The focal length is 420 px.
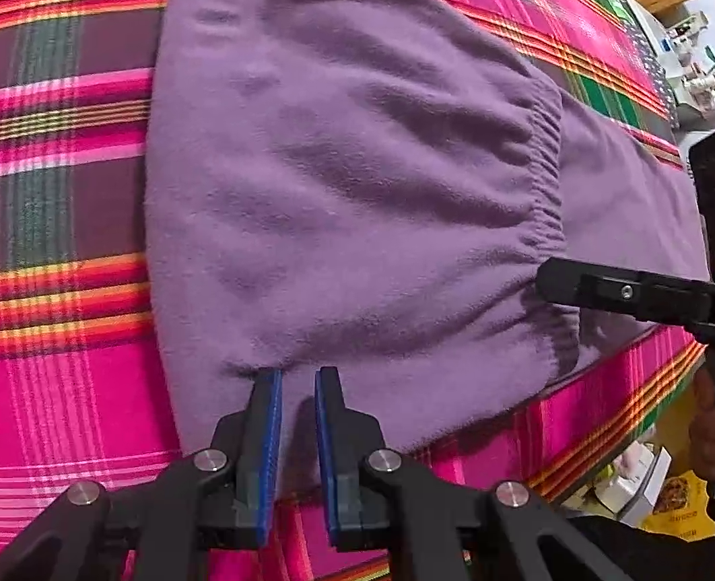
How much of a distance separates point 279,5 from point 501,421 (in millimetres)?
209

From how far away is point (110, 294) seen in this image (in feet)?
0.40

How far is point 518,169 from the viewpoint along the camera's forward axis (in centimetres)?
17.2

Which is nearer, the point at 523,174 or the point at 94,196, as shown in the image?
the point at 94,196

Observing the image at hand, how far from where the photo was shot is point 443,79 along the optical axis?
5.94 inches

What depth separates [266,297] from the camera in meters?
0.12

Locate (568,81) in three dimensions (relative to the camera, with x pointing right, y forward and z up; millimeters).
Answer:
(174, 267, 161)

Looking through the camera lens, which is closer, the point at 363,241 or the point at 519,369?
the point at 363,241

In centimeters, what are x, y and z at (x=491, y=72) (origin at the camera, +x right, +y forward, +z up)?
(6.5, 16.6, 9.9)

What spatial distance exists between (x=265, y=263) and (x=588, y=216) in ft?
0.67

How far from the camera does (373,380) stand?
0.464 ft

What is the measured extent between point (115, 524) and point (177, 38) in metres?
0.14

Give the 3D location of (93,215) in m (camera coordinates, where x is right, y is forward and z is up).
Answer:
(-0.091, 0.120, 0.026)

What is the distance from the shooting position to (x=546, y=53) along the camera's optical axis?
25.9cm

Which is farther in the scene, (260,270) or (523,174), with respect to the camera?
(523,174)

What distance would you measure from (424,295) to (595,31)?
41.8 cm

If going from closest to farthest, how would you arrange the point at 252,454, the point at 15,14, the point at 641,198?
the point at 252,454 < the point at 15,14 < the point at 641,198

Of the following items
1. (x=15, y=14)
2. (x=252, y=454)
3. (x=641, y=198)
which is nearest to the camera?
(x=252, y=454)

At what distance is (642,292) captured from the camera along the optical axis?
139 mm

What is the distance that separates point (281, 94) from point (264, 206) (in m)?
0.04

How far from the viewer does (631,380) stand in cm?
26.0

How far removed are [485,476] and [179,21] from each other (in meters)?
0.23

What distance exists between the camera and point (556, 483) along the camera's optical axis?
21.0 cm
